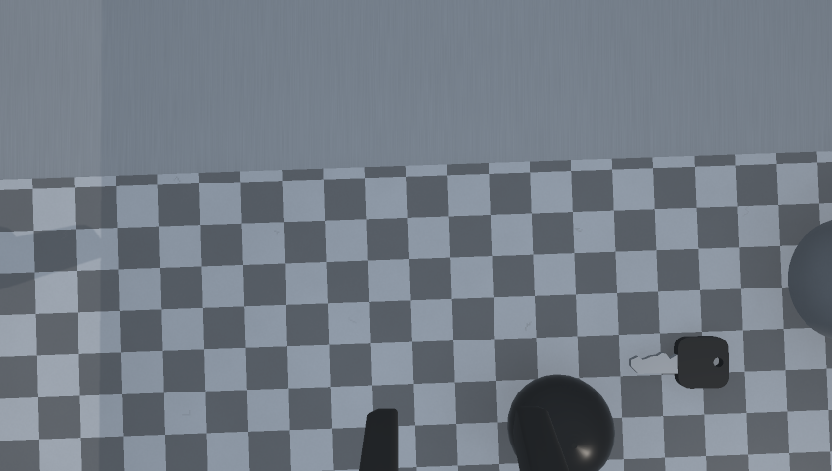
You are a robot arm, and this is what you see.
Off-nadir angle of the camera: 1 degree
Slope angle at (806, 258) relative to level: 89 degrees
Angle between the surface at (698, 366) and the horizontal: 0 degrees
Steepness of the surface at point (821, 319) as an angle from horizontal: 89 degrees
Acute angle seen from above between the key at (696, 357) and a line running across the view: 1 degree
